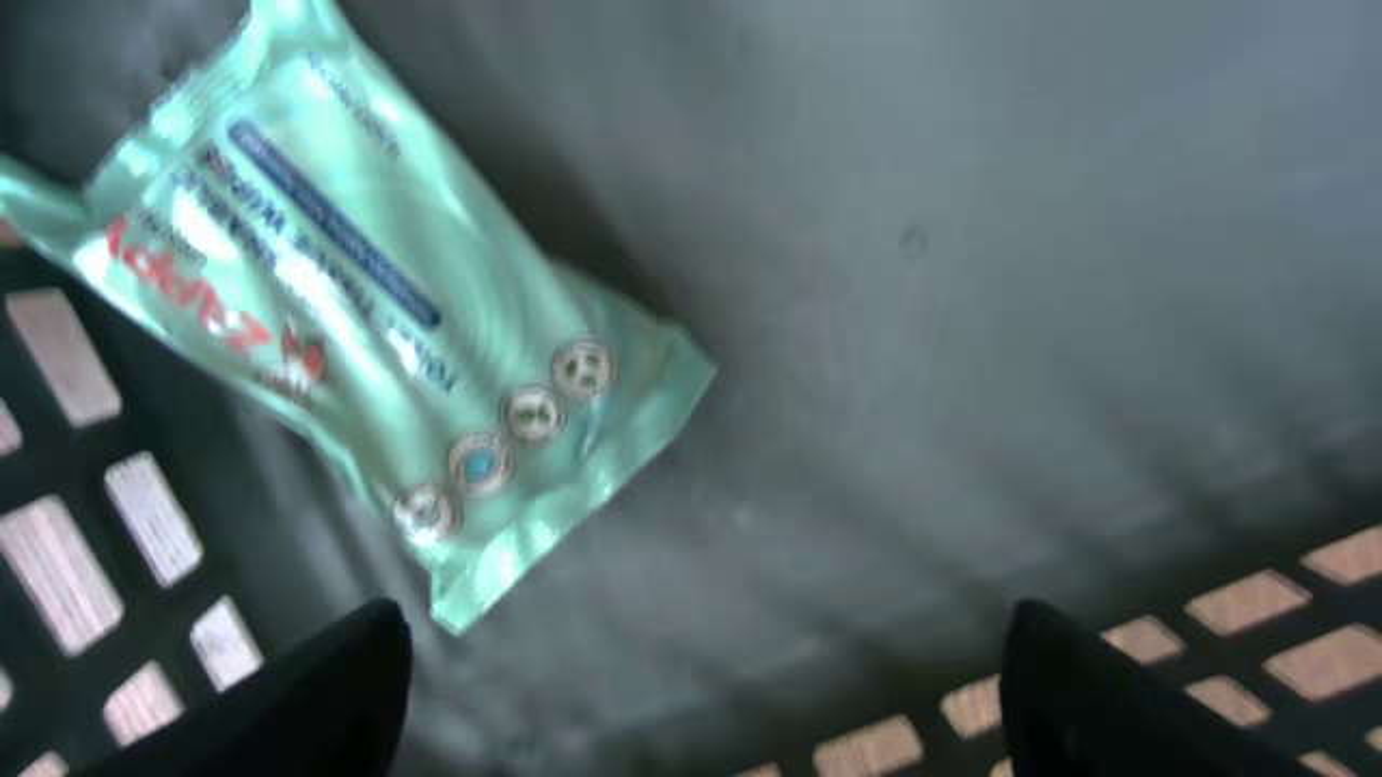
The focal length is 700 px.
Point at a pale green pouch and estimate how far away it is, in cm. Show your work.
Location: (286, 225)
Endpoints: (160, 104), (593, 510)
Size in the image = √((593 − 160)² + (510 − 104)²) = 594 px
True size ≈ 12.0 cm
Distance from the camera = focal length × true size / size in the image = 700 × 12.0 / 594 = 14.1 cm
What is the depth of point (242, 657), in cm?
15.1
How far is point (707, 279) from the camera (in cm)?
17.1
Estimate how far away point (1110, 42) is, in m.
0.171
